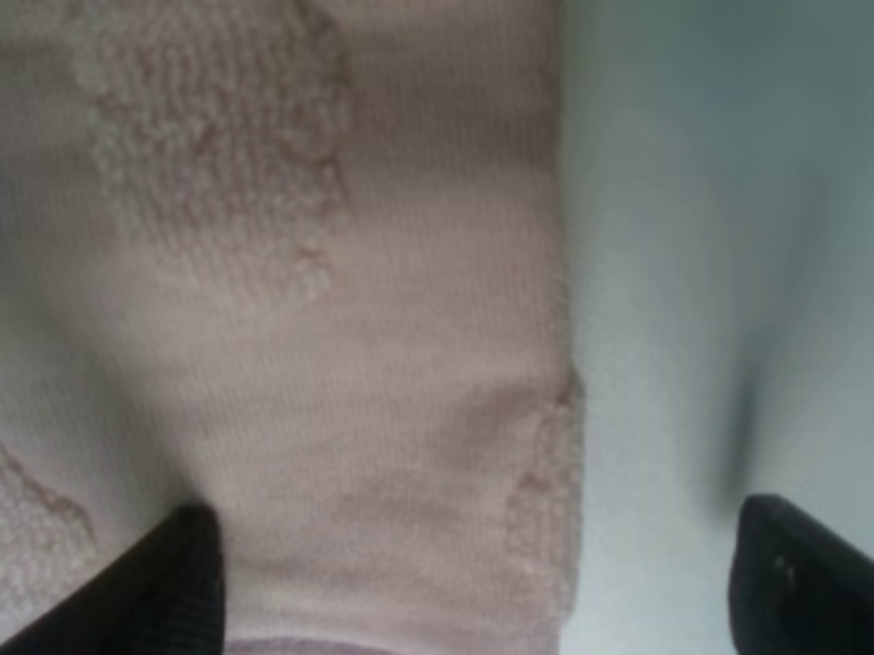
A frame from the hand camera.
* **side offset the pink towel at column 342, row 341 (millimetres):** left by 17
